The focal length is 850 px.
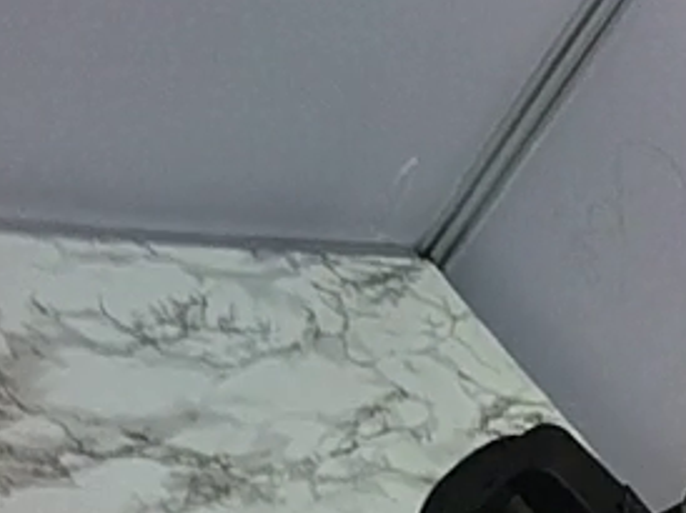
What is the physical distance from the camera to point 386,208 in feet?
2.872

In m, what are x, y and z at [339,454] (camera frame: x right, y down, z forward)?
(-0.005, 0.140, 0.590)

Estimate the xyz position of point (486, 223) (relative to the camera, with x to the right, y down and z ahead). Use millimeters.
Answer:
(160, -36, 926)

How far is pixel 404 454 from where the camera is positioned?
625mm

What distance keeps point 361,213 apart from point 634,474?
0.379 m

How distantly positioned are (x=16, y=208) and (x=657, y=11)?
2.041 ft

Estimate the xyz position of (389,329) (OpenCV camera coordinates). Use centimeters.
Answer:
(4.1, 6.5, 75.4)

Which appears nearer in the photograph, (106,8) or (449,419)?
(106,8)

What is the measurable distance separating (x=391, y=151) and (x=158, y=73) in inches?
10.81

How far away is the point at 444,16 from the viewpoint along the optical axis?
28.49 inches

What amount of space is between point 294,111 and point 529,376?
0.382 m

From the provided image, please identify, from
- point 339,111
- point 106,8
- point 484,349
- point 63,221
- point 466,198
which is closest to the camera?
point 106,8

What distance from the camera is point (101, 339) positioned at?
56.7 centimetres

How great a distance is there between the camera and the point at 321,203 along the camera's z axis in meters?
0.811

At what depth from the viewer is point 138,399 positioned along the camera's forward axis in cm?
54.1

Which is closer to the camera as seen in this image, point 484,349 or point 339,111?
point 339,111

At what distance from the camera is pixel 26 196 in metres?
0.626

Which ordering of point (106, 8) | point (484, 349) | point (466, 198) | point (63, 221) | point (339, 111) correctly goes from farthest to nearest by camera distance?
point (466, 198) > point (484, 349) > point (339, 111) > point (63, 221) > point (106, 8)

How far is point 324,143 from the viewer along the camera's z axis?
29.86 inches

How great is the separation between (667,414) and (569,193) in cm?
24.9

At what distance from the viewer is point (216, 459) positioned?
53.2 centimetres

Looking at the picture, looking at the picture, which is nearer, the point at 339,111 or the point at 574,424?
the point at 339,111

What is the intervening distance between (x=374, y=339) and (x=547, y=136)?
12.16 inches
